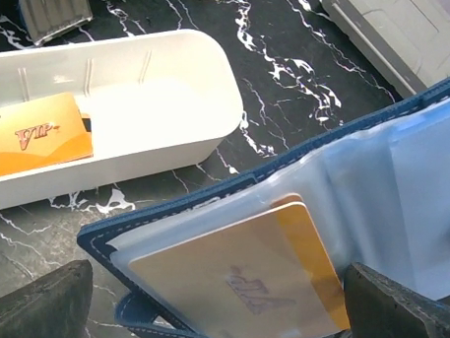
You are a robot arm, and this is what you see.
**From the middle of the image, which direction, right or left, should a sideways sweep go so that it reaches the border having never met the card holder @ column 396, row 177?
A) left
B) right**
A

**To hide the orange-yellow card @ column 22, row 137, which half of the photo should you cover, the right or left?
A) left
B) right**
A

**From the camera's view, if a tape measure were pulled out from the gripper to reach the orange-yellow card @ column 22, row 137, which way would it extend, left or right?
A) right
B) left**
B

